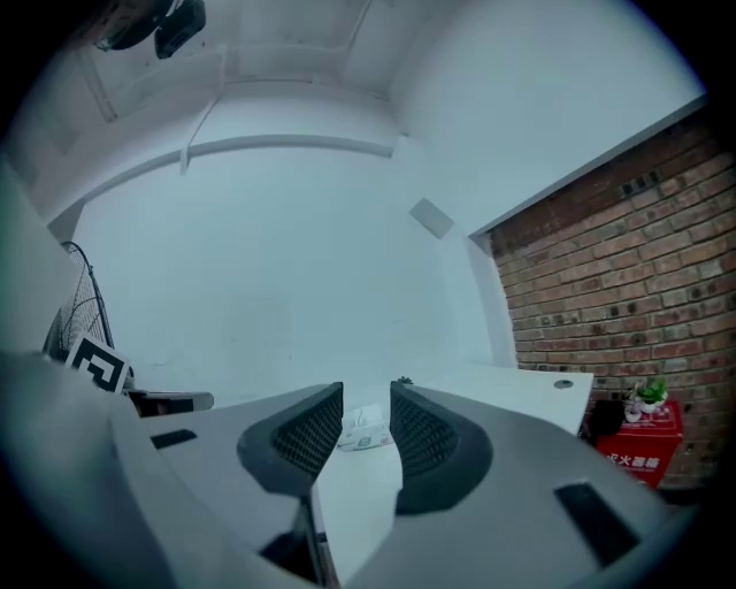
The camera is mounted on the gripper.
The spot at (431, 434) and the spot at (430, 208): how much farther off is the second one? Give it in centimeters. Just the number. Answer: 71.0
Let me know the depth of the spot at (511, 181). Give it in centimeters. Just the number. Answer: 50.2
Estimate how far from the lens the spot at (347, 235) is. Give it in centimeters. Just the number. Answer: 73.5
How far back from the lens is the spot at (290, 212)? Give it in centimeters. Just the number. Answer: 66.6
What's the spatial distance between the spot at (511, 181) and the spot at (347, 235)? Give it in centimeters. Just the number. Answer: 73.1
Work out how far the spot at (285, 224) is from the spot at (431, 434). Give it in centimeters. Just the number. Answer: 78.7
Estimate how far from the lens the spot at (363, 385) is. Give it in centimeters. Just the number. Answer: 62.9
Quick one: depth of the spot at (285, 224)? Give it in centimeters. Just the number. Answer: 65.0
